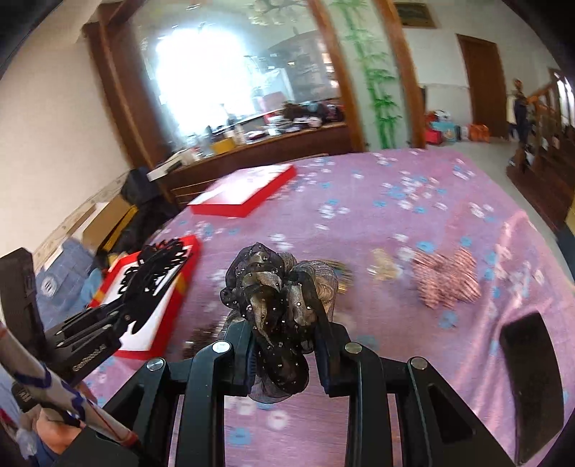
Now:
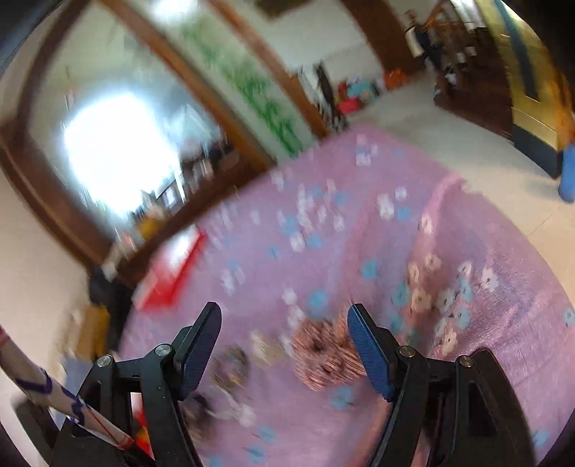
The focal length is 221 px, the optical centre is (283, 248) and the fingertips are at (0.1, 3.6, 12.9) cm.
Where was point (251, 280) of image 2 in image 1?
[355, 217]
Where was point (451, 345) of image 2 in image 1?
[518, 303]
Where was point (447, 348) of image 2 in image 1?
[516, 304]
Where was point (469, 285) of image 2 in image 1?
[529, 274]
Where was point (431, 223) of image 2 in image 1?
[509, 230]
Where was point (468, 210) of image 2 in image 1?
[532, 235]
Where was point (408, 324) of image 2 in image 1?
[494, 280]
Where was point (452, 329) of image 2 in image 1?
[519, 294]
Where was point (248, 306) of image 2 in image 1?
[354, 235]
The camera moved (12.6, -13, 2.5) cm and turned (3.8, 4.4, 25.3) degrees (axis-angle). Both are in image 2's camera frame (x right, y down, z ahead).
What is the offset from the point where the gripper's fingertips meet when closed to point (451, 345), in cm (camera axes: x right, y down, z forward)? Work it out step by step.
Same point in image 1: (518, 303)
Lens distortion: too large to triangulate
Estimated depth ≈ 13.1 cm
Right of the camera ≈ 14.0 cm
Down from the camera ≈ 8.1 cm
From the fingertips = (right, down, depth) − fingertips = (14.0, 8.1, 13.1) − (0.1, 3.6, 12.9) = (13.9, 4.5, 0.2) cm
Is that point where the fingertips would close? no
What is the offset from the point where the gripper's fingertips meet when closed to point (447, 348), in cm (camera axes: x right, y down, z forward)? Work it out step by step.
Same point in image 1: (516, 304)
Lens distortion: too large to triangulate
Estimated depth ≈ 13.1 cm
Right of the camera ≈ 13.5 cm
Down from the camera ≈ 8.3 cm
From the fingertips = (right, down, depth) − fingertips = (13.5, 8.3, 13.1) − (0.1, 3.6, 12.9) = (13.4, 4.7, 0.2) cm
Is that point where the fingertips would close? no
